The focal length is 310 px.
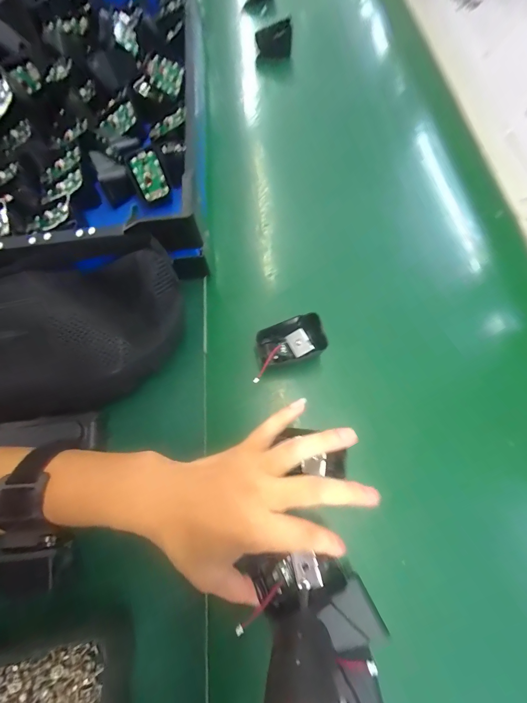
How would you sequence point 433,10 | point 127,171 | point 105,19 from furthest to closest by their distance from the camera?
point 433,10 → point 105,19 → point 127,171

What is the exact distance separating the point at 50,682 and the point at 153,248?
347 millimetres

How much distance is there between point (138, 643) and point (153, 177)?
0.473m

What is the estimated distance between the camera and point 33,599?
9.86 inches

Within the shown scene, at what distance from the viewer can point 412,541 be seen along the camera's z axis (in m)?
0.806

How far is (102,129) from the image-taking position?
0.440 meters

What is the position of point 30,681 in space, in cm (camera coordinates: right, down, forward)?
(-17.1, 24.3, 22.6)

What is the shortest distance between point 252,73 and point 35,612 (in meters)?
1.451

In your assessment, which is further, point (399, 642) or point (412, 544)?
point (412, 544)

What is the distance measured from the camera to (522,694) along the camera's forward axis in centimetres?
55.6

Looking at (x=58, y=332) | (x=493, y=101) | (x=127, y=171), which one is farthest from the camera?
(x=493, y=101)

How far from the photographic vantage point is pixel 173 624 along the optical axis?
25.4 centimetres

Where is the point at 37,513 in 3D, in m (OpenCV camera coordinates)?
(-0.160, 0.115, 0.218)

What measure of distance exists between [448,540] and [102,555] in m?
0.853

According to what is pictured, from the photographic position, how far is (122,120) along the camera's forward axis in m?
0.425

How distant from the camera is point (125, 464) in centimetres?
24.1

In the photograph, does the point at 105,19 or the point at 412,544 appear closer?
the point at 105,19

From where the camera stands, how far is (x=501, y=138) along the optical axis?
0.460 m

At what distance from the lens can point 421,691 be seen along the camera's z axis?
2.064 ft

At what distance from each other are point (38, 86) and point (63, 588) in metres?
0.623

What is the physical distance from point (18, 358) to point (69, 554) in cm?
18.2

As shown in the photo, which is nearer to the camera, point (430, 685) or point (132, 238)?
point (132, 238)

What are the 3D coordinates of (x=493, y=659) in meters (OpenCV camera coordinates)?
(0.461, 0.617, 0.615)
